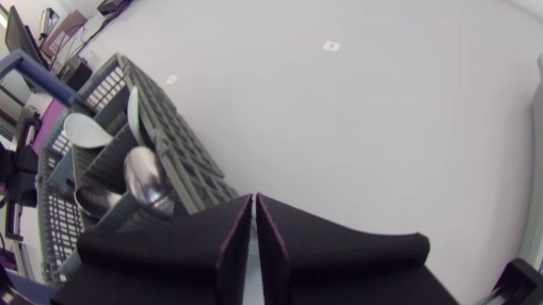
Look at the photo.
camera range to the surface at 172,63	14 in
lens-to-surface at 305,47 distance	11 in
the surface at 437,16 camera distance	9 in
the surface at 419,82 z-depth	8 in
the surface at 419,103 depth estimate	8 in
